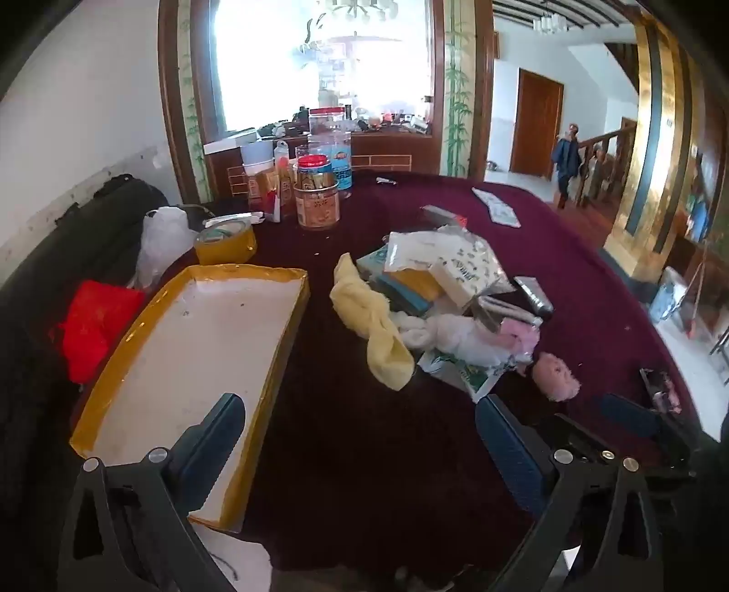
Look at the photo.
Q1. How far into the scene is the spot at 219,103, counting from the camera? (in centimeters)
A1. 112.8

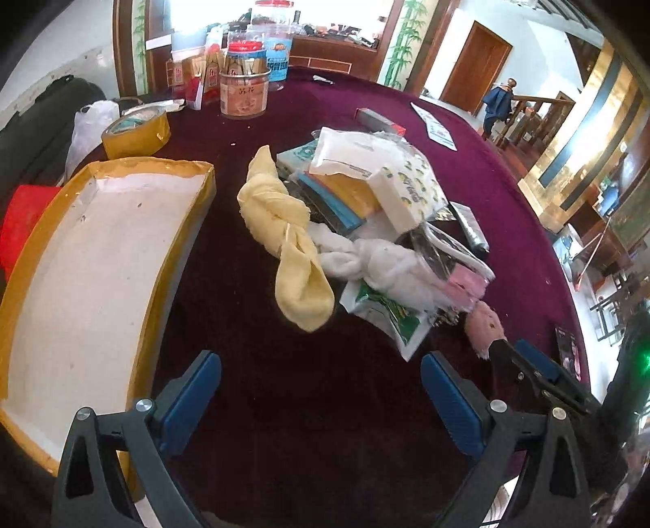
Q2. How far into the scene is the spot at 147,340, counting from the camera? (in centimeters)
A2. 12.4

